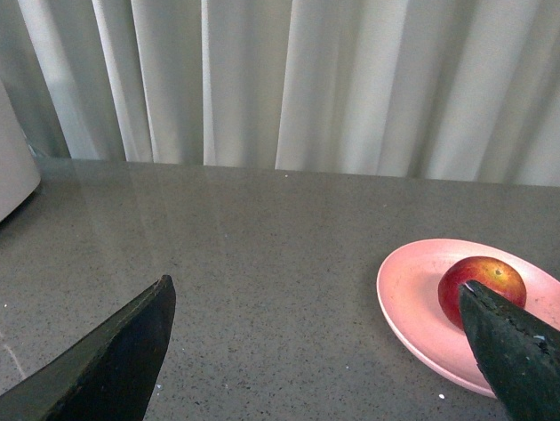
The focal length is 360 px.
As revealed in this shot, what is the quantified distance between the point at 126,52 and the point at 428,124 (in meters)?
0.57

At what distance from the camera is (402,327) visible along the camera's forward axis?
14.93 inches

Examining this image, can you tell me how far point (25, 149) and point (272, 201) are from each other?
43.3 cm

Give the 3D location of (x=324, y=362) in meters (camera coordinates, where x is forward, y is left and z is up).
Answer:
(0.348, -0.044, -0.151)

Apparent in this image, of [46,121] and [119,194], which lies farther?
[46,121]

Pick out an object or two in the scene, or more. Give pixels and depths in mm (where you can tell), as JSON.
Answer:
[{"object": "plate", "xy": [415, 301], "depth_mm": 415}, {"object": "apple", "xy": [482, 278]}]

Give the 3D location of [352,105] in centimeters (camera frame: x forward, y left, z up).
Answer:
(66.4, -13.5, 19.6)

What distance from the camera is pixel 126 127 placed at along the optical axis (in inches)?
28.29

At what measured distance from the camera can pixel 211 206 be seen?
24.10 inches

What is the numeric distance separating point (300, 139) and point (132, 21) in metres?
0.36

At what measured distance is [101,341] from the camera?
2.84 inches

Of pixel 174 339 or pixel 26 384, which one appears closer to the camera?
pixel 26 384

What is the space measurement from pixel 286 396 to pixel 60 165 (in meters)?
0.71

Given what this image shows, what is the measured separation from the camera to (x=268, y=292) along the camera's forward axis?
432 mm

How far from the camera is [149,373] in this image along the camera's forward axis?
3.40 inches

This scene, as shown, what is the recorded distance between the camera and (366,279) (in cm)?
45.1

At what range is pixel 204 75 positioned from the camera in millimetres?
624
